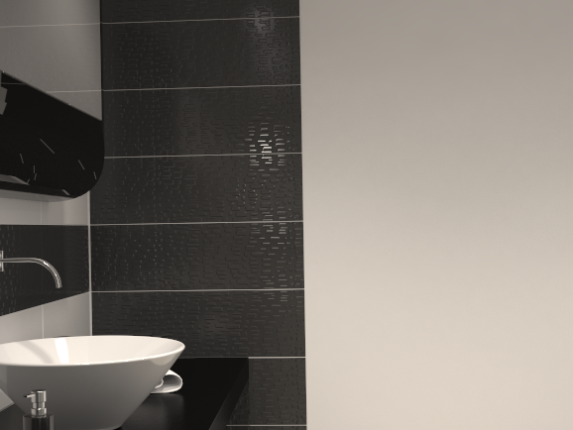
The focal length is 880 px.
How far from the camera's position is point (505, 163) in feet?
11.8

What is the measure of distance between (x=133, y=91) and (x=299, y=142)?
725mm

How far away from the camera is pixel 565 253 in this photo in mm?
3579

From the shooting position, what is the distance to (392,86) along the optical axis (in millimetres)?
3613

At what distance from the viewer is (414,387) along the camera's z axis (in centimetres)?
359

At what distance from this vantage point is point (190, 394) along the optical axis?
110 inches

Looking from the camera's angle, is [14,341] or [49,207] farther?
[49,207]

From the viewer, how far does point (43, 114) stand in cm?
226

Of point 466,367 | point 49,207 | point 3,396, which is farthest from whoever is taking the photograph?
point 466,367

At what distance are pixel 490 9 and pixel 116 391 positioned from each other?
2284 millimetres

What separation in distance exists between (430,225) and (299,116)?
2.28 ft

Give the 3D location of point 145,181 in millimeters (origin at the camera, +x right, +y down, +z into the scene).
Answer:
(-588, -138, 3641)

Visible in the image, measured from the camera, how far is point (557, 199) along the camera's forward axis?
3583mm

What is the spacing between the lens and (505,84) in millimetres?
3596

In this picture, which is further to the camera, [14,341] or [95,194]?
[95,194]

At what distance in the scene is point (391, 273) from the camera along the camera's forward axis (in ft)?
11.8

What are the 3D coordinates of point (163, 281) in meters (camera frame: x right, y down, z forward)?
(-0.51, 0.28, 3.63)

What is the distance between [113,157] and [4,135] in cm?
162

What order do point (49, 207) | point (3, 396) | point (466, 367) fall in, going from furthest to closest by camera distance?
point (466, 367), point (49, 207), point (3, 396)

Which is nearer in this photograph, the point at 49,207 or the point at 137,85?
the point at 49,207

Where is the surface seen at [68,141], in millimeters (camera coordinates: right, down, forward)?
(-628, -213, 2519)

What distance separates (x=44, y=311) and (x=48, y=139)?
898 mm

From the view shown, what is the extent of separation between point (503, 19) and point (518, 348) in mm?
1333
